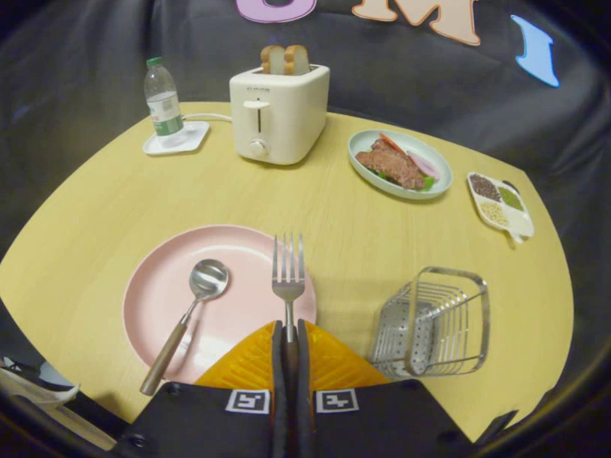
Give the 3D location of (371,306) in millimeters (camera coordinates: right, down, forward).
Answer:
(75, 100, 259)

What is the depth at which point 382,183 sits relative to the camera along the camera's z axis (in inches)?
14.10

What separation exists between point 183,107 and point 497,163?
0.923 meters

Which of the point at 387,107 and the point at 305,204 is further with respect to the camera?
the point at 387,107

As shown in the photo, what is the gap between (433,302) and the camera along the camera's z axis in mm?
250

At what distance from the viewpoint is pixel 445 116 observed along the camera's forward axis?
53.0cm

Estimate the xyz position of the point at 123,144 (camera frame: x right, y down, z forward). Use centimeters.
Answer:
(-46.0, -24.7, 46.4)

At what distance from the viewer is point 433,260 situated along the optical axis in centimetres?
30.0

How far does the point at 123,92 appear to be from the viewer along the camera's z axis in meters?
0.570

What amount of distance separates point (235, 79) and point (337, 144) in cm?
24.5

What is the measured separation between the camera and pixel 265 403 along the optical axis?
0.058 metres

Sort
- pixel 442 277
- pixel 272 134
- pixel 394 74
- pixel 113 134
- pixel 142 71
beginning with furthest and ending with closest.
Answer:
pixel 113 134 > pixel 142 71 > pixel 394 74 > pixel 272 134 > pixel 442 277

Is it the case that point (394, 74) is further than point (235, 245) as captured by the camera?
Yes

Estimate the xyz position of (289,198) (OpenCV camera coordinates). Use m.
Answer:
(-0.023, -0.051, 0.358)

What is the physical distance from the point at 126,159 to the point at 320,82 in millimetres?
445

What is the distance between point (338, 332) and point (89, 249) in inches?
15.13

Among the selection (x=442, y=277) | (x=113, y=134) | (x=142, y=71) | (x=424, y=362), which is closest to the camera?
(x=424, y=362)

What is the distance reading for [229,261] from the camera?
0.277m

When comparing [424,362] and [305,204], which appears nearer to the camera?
[424,362]

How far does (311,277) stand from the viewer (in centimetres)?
28.0

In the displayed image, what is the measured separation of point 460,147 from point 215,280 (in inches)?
25.61

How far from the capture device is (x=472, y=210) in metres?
0.365

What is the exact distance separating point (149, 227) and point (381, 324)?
13.37 inches
